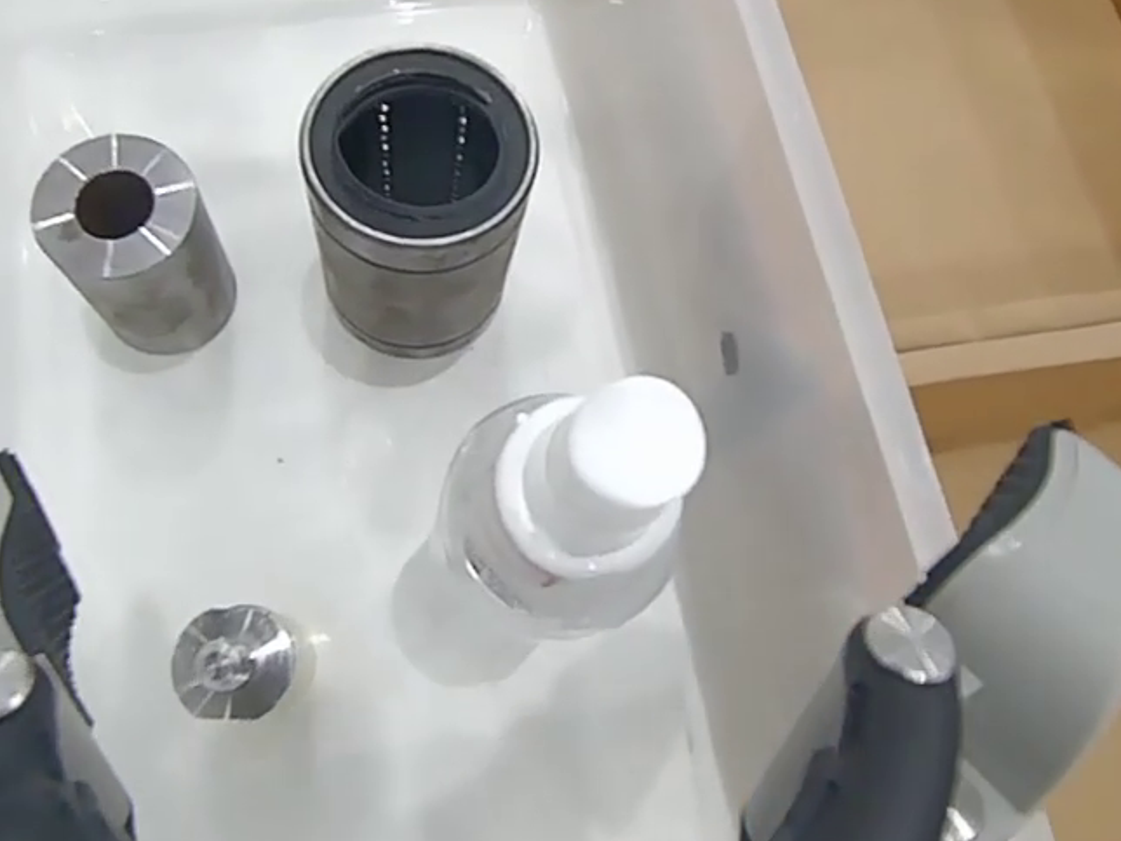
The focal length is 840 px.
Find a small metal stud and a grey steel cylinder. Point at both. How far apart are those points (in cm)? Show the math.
Small metal stud: pixel (242, 664), depth ≈ 16.6 cm
Grey steel cylinder: pixel (133, 244), depth ≈ 18.9 cm
Offset in the image plane ≈ 9.4 cm
Depth offset = 18.9 − 16.6 = 2.3 cm
Straight-line distance = √(offset in the image plane² + depth offset²) = √(9.4² + 2.3²) = 9.7 cm
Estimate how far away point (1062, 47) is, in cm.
28.6
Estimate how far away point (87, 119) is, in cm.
25.4
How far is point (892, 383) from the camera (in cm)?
14.1
